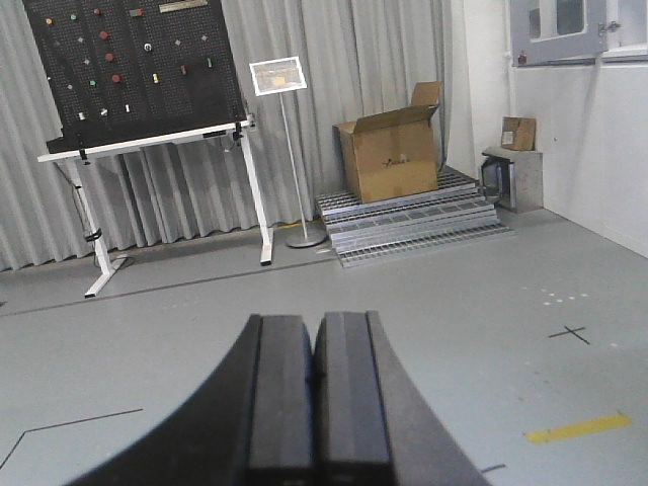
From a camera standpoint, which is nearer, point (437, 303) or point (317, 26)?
point (437, 303)

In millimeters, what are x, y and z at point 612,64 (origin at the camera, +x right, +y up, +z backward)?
(1326, 698, -2240)

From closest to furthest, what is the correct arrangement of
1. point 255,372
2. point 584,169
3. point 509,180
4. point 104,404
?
1. point 255,372
2. point 104,404
3. point 584,169
4. point 509,180

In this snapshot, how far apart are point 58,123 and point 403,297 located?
102.23 inches

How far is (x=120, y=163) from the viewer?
3.405 m

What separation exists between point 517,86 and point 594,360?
2.051 m

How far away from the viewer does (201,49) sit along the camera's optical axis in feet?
8.676

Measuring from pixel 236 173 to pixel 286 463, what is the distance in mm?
3453

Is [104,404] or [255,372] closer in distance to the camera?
[255,372]

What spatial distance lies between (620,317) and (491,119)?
75.45 inches

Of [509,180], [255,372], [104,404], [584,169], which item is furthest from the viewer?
[509,180]

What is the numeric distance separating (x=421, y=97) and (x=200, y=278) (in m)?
1.765

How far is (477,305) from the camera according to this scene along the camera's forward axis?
2085mm

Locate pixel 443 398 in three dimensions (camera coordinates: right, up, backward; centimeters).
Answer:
(40.5, -55.0, -156.1)

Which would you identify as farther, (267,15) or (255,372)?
(267,15)

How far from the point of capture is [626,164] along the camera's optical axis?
2.288 m

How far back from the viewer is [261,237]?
3.441 metres

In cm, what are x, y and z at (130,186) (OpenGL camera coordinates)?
(-125.9, 23.7, -345.3)

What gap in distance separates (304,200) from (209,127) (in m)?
1.008

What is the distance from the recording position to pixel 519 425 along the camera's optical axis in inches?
55.32

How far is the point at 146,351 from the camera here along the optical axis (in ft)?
7.078

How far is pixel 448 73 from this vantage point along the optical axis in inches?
135.18

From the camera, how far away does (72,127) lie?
2.712 metres
